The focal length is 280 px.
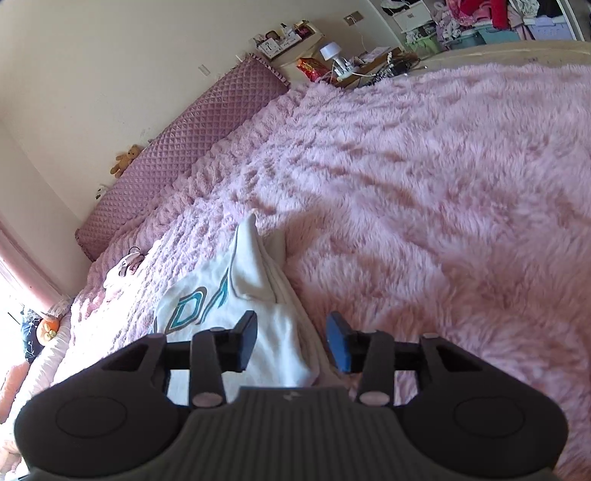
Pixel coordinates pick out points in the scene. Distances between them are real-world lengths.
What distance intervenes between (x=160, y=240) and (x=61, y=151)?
5.240 ft

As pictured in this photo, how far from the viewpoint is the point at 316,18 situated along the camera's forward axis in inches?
69.11

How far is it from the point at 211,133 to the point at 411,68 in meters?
1.321

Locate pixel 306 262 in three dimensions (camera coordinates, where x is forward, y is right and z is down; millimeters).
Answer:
(285, 11, 22)

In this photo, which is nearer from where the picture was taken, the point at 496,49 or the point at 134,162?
the point at 496,49

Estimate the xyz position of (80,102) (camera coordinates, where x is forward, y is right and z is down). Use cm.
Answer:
(162.8, -176.0, -116.0)

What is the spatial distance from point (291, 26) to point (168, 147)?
126.4 cm

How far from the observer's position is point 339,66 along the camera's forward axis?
1223 mm

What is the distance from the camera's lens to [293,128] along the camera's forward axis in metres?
1.081

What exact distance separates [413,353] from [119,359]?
9.1cm

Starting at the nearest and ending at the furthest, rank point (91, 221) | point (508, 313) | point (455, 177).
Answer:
point (508, 313)
point (455, 177)
point (91, 221)

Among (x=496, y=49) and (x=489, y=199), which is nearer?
(x=489, y=199)

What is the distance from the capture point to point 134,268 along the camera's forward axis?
1.229 metres

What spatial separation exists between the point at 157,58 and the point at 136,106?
0.416 m

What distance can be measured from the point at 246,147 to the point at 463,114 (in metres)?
1.291

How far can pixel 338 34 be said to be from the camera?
1.839 metres

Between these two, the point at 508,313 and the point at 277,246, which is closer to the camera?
the point at 508,313

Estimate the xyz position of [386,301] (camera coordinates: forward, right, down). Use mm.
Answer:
(187, 63, 41)

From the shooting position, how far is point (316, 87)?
3.903 ft

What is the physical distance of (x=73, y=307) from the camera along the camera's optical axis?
4.100ft

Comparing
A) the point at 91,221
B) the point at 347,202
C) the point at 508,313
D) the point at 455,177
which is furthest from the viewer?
the point at 91,221

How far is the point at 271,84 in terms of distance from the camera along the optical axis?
168.5 centimetres

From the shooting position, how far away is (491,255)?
149mm
